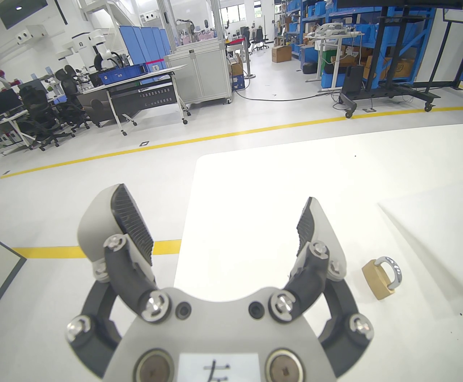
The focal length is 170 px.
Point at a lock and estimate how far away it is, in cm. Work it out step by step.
Pixel: (380, 284)
Endpoints: (375, 259), (393, 293)
Size in the image = sqrt((393 - 375)^2 + (293 - 259)^2) = 38 px
Physical size ≈ 4.5 cm
Distance = focal length * physical size / size in the image = 170 * 4.5 / 38 = 20.1 cm
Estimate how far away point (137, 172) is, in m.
1.866
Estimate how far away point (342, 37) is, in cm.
217.6
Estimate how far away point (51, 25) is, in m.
3.389
